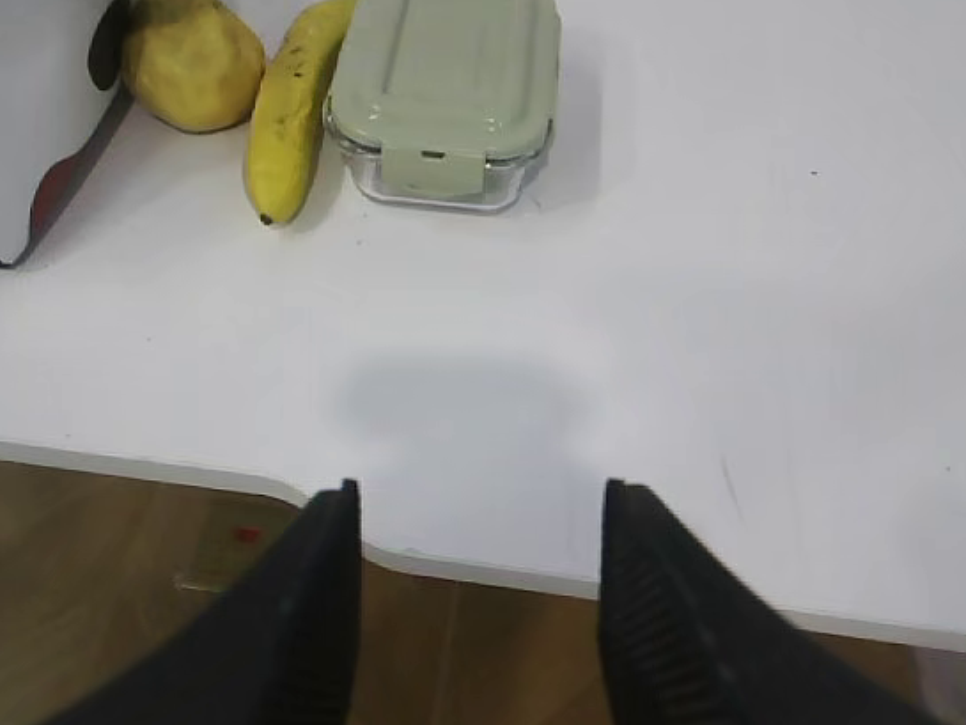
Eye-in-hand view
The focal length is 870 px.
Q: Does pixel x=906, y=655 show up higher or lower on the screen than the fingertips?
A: lower
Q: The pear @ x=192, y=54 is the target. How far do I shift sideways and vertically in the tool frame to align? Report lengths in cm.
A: left: 13.0, then up: 3.3
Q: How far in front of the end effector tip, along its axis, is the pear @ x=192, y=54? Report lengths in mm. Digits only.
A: 346
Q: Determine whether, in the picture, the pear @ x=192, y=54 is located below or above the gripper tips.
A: above
